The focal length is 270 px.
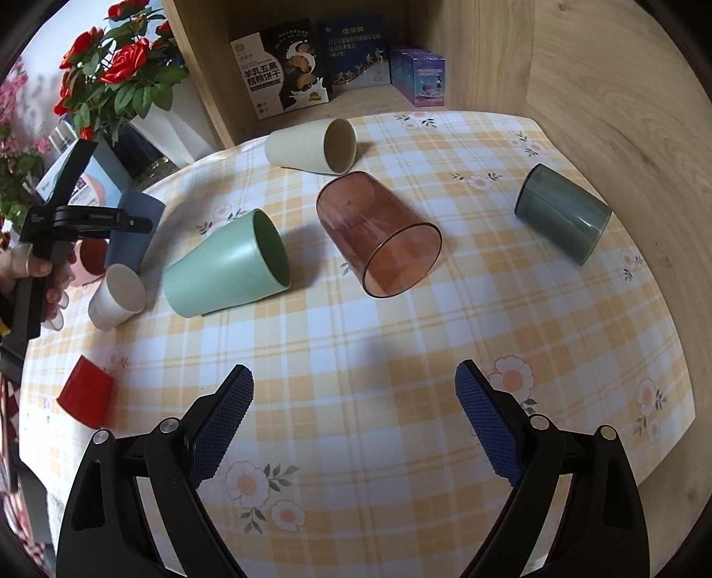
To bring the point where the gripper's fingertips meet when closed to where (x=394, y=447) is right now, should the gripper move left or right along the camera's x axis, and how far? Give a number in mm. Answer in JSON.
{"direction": "right", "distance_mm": 28}

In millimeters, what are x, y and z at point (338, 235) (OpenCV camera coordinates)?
(-10, -46, 207)

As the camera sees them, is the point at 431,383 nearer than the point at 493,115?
Yes

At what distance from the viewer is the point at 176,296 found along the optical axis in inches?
7.85

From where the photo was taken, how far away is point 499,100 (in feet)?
1.13

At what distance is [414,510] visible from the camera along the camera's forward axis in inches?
5.42

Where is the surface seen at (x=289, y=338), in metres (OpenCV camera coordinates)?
(-0.050, 0.034, 0.215)

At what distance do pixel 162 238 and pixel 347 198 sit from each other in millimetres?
287

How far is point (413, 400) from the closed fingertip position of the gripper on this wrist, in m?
0.07

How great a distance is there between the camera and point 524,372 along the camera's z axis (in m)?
0.17

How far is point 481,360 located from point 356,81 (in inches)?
26.53

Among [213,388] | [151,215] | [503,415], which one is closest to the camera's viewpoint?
[503,415]

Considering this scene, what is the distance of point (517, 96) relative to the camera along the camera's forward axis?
1.081ft

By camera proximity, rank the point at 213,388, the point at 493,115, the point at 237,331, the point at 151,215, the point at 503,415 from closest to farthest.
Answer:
the point at 503,415
the point at 213,388
the point at 237,331
the point at 151,215
the point at 493,115

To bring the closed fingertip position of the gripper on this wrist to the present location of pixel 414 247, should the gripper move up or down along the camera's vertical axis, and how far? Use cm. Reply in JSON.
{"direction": "up", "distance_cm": 7.0}

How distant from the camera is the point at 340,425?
17.6 centimetres

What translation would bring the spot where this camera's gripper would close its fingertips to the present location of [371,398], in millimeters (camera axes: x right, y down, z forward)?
(13, 35, 53)

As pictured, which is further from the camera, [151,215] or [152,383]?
[151,215]

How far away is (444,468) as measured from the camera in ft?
0.49

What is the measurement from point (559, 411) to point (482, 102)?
478mm

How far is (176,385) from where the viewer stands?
205 mm

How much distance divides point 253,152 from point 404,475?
44.7 centimetres

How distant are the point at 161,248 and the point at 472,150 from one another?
0.45 meters

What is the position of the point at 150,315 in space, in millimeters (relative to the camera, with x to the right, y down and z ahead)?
(-226, 23, 249)

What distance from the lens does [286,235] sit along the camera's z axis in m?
0.27

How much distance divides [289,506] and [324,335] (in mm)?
135
